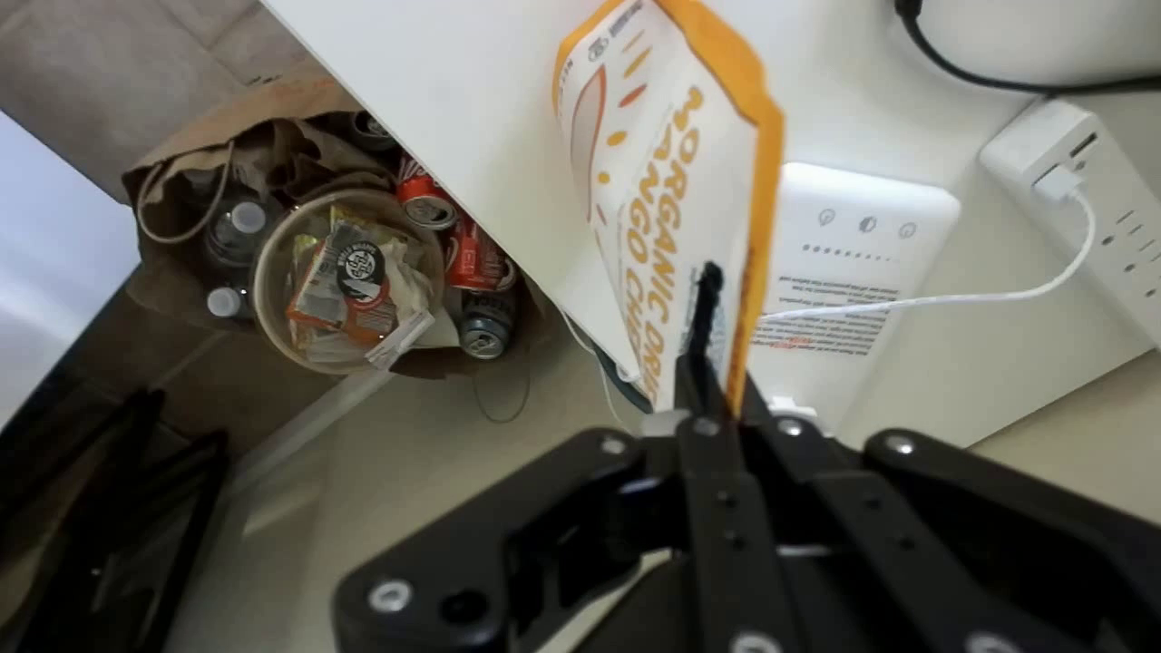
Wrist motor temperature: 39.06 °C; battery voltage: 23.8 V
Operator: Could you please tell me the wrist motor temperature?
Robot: 39.06 °C
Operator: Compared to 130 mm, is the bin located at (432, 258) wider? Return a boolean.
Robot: True
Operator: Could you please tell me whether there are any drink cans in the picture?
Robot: Yes, there are.
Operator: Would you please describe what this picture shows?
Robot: A black gripper holds an orange and white pouch above a white surface with a white device and a power strip, beside a paper bag and a round container filled with cans, bottles and wrappers.
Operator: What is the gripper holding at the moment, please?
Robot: An orange and white snack pouch.
